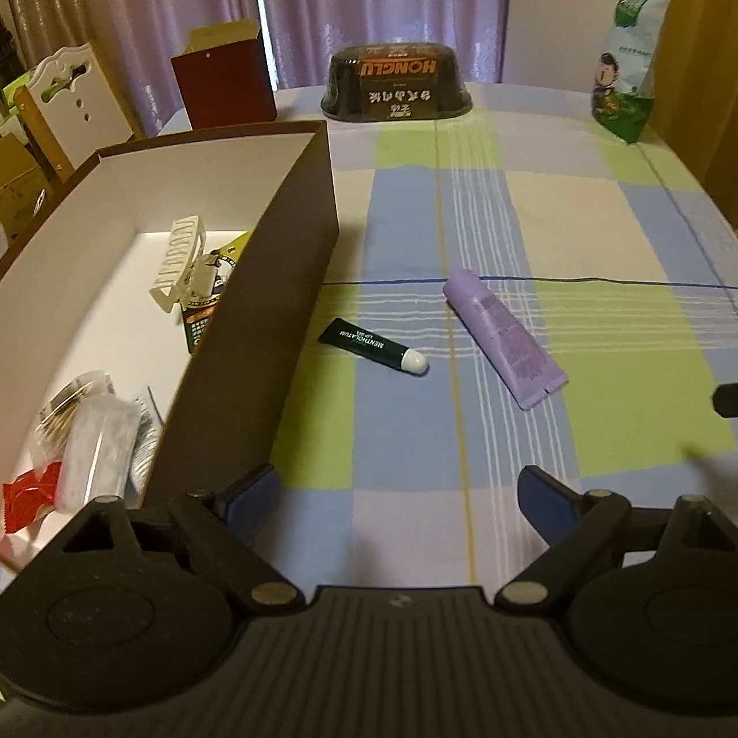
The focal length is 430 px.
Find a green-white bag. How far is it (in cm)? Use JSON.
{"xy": [628, 74], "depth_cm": 41.2}
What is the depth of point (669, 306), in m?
0.33
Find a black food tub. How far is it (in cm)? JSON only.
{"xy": [396, 83], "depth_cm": 46.6}
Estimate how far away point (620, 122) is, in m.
0.48
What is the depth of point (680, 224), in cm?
39.6
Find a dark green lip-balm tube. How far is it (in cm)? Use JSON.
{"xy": [374, 346], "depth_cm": 29.7}
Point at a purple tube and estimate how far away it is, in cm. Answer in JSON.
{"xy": [505, 339], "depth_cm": 29.1}
